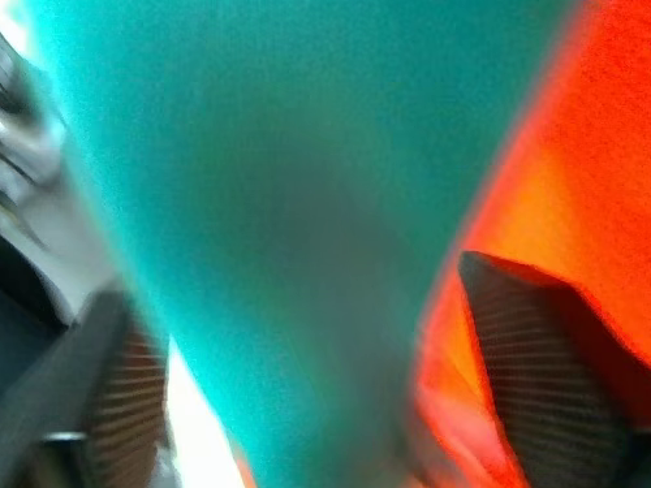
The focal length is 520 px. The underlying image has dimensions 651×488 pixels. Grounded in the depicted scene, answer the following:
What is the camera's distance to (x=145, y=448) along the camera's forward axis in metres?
0.077

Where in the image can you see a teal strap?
[262,176]

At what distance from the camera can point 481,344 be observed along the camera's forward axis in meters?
0.097

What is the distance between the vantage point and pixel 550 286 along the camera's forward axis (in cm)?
8.1

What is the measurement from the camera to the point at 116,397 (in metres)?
0.066

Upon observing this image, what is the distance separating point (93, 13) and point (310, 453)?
74mm

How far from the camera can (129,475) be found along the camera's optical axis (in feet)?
0.236

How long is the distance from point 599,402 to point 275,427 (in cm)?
4.6

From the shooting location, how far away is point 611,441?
6.5 cm

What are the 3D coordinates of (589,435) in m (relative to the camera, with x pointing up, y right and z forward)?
(-0.024, 0.033, 0.068)

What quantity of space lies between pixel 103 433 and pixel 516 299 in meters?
0.062

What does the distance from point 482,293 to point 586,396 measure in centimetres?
2.7

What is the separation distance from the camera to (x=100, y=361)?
0.066m

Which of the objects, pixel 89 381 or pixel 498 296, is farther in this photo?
pixel 498 296

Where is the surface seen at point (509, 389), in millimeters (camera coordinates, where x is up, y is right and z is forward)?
(-24, 30, 87)

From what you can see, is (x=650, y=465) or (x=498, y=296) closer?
(x=650, y=465)

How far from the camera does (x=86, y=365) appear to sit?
0.213 feet
